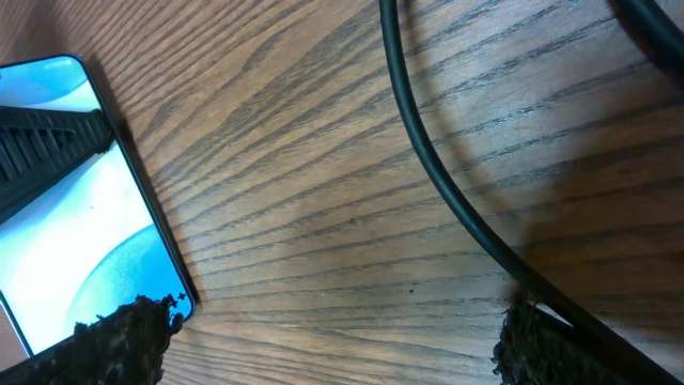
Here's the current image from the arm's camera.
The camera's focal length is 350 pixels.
does the gripper need to shift right to line up with the phone at (91, 256)
True or false?

False.

How far is the phone at (91, 256) in front of your fingers, counting only the direction they point? Measure in centimeters.

8.8 cm.

